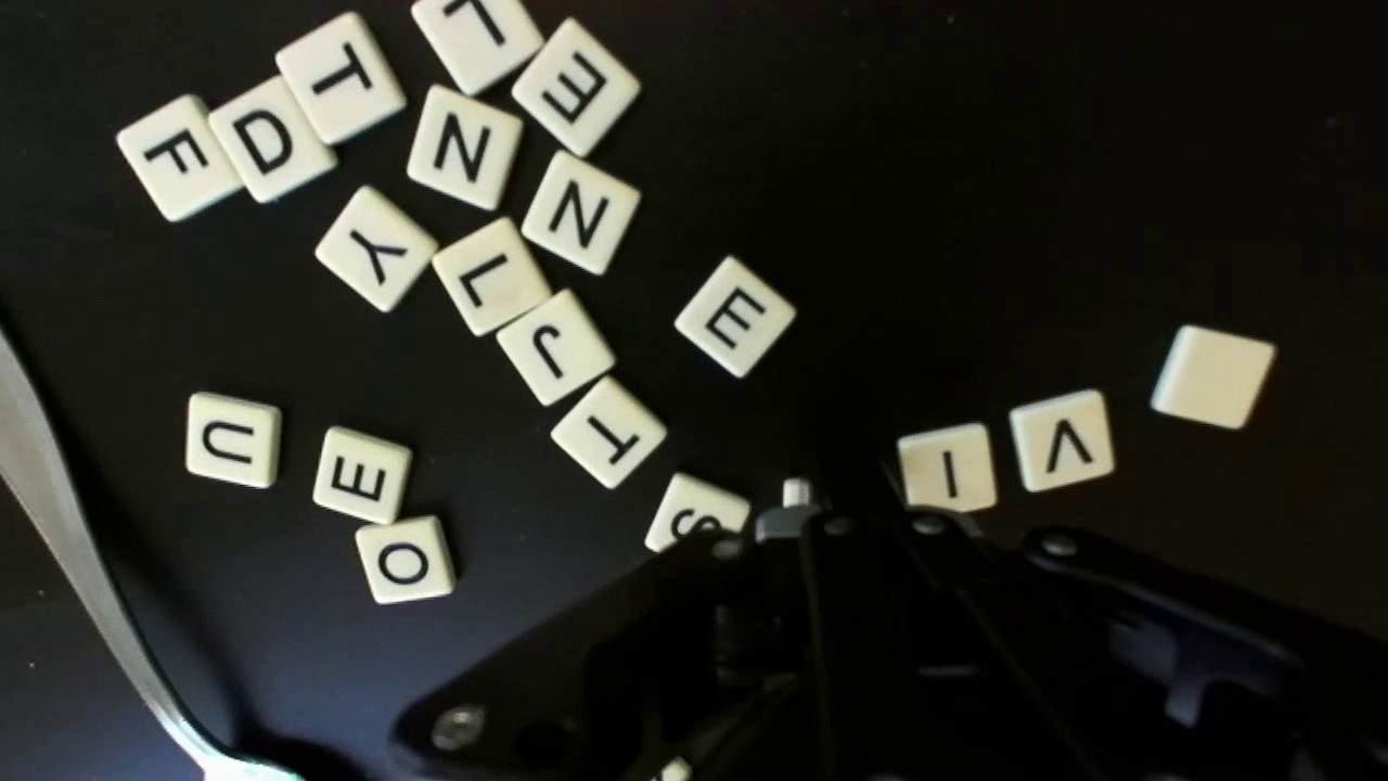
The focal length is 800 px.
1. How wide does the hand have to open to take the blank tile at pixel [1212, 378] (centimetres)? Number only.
2.1
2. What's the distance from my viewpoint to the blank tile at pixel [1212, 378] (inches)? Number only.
6.6
